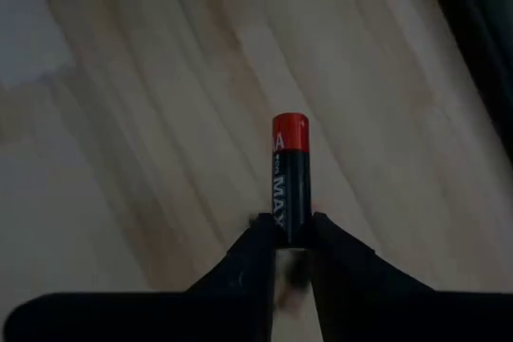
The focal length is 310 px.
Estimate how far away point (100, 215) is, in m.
0.187
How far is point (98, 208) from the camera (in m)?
0.187
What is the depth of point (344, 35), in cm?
22.1
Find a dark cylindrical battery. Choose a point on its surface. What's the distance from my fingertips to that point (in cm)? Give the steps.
Where the fingertips would meet: pixel (291, 224), depth ≈ 10.9 cm
Dark cylindrical battery: pixel (291, 193), depth ≈ 10.2 cm
Ahead = object depth − fingertip depth = 10.2 − 10.9 = -0.7 cm
Right of the fingertips ≈ -0.1 cm
Down from the fingertips ≈ -1.2 cm
Distance = √(ahead² + right² + down²) = √((-0.7)² + (-0.1)² + (-1.2)²) = 1.4 cm
